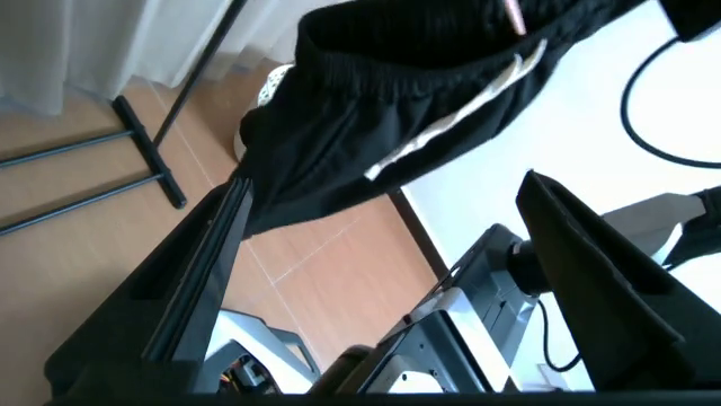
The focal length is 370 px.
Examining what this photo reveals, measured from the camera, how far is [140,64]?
3.830 ft

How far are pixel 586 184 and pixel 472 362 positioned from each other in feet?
3.90

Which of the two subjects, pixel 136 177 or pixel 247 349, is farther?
pixel 136 177

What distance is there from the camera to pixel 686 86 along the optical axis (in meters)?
1.13

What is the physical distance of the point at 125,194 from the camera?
1123mm

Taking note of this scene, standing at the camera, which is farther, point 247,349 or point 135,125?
point 135,125

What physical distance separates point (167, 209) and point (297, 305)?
21.68 inches

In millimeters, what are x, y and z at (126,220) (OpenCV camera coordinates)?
(-696, 49, 1099)

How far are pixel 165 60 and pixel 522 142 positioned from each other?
1.32 m

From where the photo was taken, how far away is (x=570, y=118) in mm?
1331

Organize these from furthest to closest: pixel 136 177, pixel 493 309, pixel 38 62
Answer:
pixel 136 177 → pixel 38 62 → pixel 493 309

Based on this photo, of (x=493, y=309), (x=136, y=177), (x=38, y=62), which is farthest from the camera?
(x=136, y=177)

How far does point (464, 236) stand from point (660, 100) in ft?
2.90

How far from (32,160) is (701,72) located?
6.413 feet

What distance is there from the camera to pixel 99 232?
1.04 m

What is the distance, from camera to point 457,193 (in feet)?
5.49

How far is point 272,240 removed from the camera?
136.8 cm

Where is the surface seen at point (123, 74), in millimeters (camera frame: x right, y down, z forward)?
(-699, -385, 1084)

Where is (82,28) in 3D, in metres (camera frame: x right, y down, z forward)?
(-0.680, -0.433, 0.898)

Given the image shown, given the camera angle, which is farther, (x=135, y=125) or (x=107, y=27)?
(x=135, y=125)

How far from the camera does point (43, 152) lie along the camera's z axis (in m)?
1.02

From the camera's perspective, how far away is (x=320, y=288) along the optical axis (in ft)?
4.67

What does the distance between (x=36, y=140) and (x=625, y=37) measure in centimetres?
180.7
